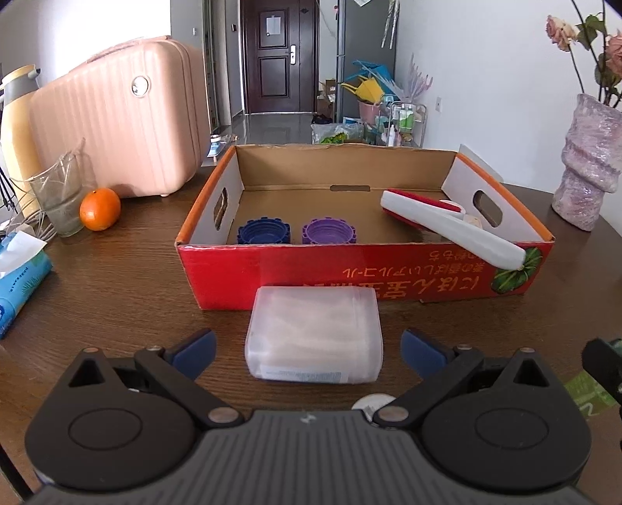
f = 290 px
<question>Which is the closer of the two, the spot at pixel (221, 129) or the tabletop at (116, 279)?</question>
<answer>tabletop at (116, 279)</answer>
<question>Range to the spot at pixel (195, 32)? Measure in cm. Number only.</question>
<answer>213</answer>
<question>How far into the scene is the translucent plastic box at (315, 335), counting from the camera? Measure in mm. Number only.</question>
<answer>173</answer>
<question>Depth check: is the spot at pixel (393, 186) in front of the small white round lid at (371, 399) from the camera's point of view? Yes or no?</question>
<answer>No.</answer>
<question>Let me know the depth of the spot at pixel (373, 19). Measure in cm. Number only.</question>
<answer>195</answer>
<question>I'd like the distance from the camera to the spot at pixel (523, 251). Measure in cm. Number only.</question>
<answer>14</answer>
